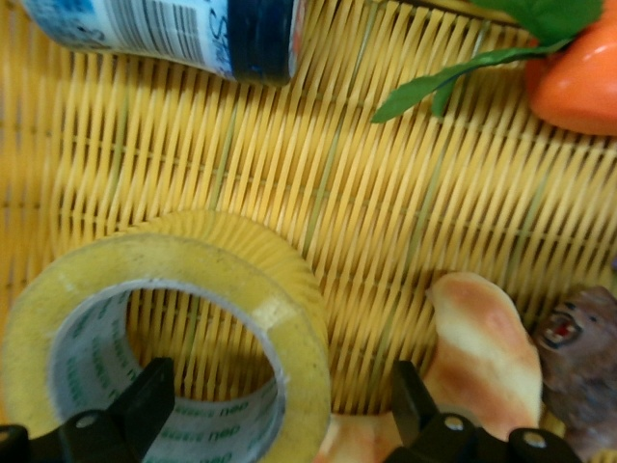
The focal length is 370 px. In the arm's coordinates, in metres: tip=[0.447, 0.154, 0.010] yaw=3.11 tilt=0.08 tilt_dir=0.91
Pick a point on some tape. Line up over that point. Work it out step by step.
Tape: pixel (165, 327)
Going straight down, the gripper lands at: (286, 368)
Offset right in the image ~ -0.058 m
Offset up in the image ~ 0.014 m
Image right, in the arm's axes = (cos(yaw), sin(yaw)) = (cos(3.11), sin(3.11)) = (-1.000, 0.032)
Image up, in the arm's axes = (-sin(yaw), cos(yaw)) = (-0.032, -1.000)
Move = offset right * image right + offset up * image up = -0.058 * (-1.000, 0.032) + 0.014 * (-0.032, -1.000) = (0.058, -0.016) m
Goal = tip + move = (0.447, 0.154) + (0.058, -0.016) = (0.505, 0.138) m
Distance to move = sqrt(0.058**2 + (-0.016)**2) = 0.060 m
Lined up before moving (within 0.02 m)? 0.060 >= 0.02, so no
